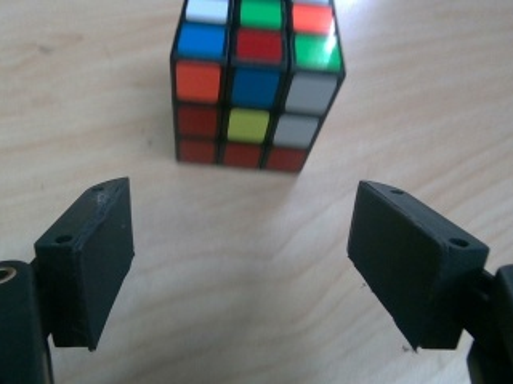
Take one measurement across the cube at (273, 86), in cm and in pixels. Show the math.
Actual span ≈ 5.6 cm
Endpoints: (172, 86), (340, 86)
Span in the image = 340 - 172 = 168 px
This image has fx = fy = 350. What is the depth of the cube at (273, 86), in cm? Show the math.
Distance from the camera = focal length × actual span / span in the image = 350 × 5.6 / 168 = 11.7 cm
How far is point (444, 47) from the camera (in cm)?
21.2
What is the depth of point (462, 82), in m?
0.195
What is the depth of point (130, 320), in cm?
12.0
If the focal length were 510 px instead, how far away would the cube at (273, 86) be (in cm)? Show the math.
Distance from the camera = focal length × actual span / span in the image = 510 × 5.6 / 168 = 17.0 cm
